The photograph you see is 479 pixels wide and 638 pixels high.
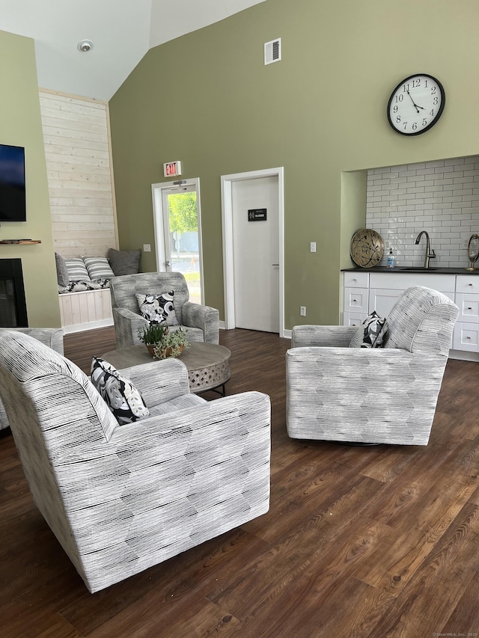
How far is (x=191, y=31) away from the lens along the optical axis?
6188mm

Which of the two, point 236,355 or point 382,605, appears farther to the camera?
point 236,355

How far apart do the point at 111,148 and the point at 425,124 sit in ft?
16.3

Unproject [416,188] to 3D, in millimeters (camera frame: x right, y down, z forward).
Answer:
(1929, -1428, 5191)

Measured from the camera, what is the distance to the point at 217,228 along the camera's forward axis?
6.43 m

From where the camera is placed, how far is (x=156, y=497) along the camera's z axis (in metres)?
1.74

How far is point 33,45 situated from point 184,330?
3.92 metres

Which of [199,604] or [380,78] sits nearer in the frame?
[199,604]

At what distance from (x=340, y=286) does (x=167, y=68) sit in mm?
3950

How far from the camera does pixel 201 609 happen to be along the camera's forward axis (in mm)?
1706

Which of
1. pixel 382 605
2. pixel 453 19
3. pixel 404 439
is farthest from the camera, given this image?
pixel 453 19

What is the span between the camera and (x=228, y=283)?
648 centimetres

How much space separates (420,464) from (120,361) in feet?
6.74

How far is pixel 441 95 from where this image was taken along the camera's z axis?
14.4 feet

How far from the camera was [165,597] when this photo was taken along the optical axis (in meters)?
1.77

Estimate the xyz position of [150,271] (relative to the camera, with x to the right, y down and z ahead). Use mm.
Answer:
(-1419, -760, 7559)

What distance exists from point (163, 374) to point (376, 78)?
13.0 ft

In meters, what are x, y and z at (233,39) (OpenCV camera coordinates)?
(-0.08, -3.41, 5.80)

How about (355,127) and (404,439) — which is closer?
(404,439)

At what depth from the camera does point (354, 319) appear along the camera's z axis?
5.32m

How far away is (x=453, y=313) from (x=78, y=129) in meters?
6.41

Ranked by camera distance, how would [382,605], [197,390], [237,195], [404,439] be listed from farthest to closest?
1. [237,195]
2. [197,390]
3. [404,439]
4. [382,605]

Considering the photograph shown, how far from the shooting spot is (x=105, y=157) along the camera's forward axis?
7.57 meters
